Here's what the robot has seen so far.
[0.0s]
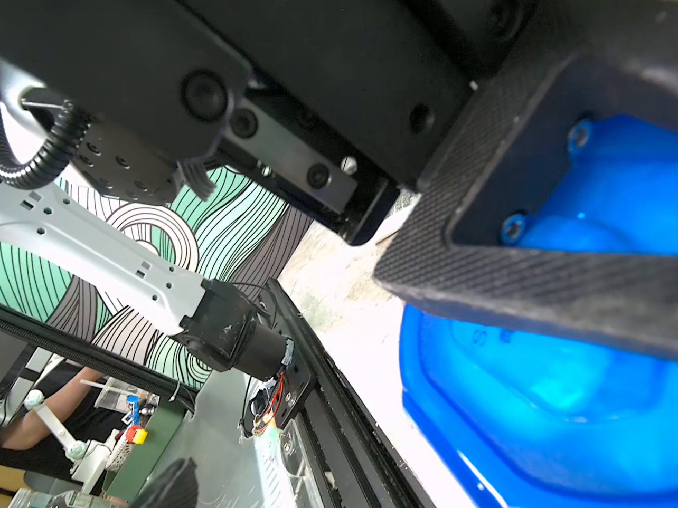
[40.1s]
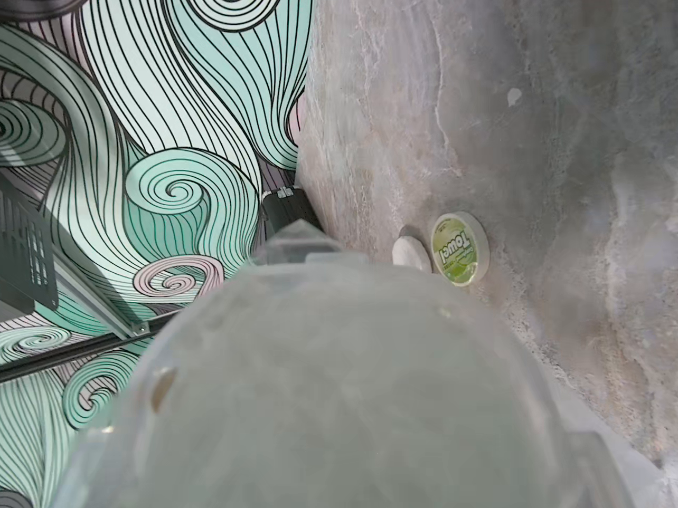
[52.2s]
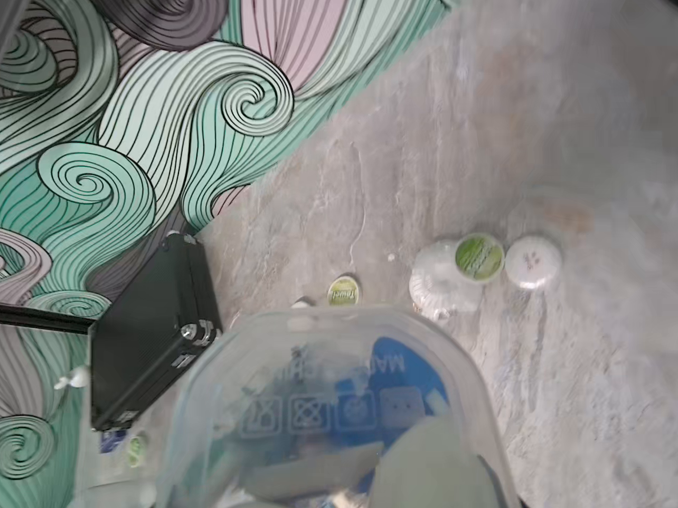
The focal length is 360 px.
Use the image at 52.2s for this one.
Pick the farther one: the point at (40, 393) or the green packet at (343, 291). The point at (40, 393).
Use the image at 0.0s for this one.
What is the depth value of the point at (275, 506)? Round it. 33 centimetres.
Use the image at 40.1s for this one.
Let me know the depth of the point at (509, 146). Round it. 19 centimetres.
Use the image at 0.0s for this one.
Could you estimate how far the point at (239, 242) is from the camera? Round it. 75 centimetres.
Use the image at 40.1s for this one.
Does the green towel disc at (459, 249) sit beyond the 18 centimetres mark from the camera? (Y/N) Y.
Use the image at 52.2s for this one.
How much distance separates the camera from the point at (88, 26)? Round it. 41 centimetres.
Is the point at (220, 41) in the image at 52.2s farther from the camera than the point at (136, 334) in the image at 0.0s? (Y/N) N.
